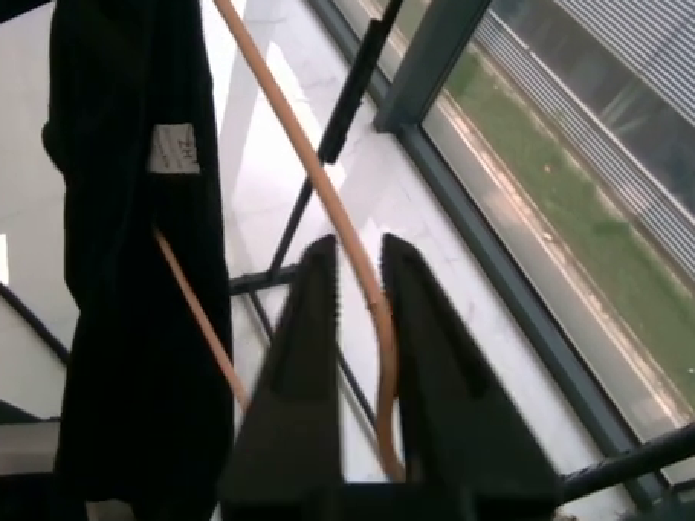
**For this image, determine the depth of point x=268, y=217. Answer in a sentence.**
From the lens, point x=268, y=217 is about 1.36 m away.

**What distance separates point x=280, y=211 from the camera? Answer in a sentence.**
The image puts point x=280, y=211 at a depth of 1.38 m.

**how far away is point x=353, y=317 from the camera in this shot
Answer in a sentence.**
Point x=353, y=317 has a depth from the camera of 1.28 m.

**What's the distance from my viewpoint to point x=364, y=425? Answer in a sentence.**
Looking through the camera, point x=364, y=425 is about 1.13 m away.

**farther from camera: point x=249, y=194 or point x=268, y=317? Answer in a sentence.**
Of point x=249, y=194 and point x=268, y=317, the more remote from the camera is point x=249, y=194.

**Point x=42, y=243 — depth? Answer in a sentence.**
The estimated depth of point x=42, y=243 from the camera is 1.12 m.

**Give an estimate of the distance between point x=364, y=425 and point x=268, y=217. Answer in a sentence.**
The straight-line distance between point x=364, y=425 and point x=268, y=217 is 0.60 m.

